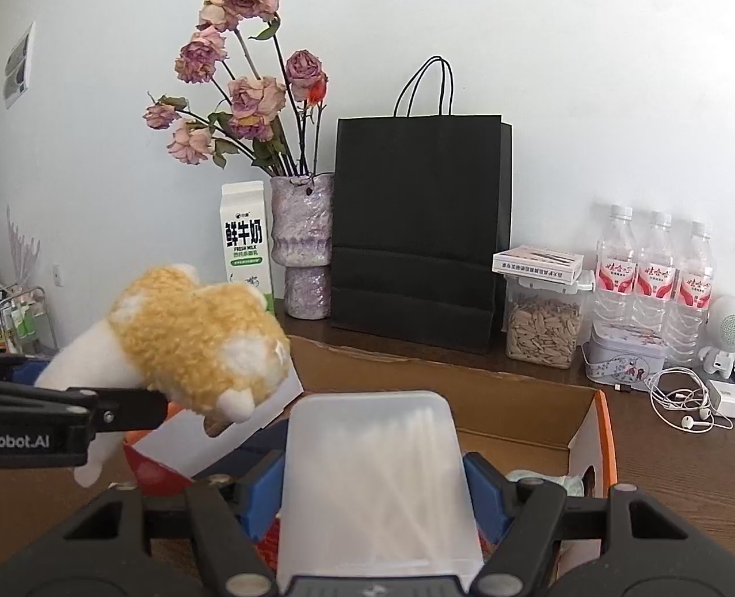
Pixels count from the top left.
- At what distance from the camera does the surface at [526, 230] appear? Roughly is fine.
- 62 centimeters
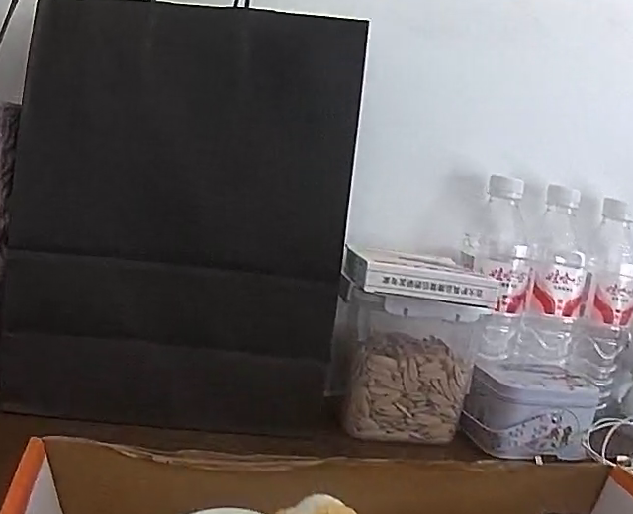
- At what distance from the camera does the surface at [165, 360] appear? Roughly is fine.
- 55 centimeters
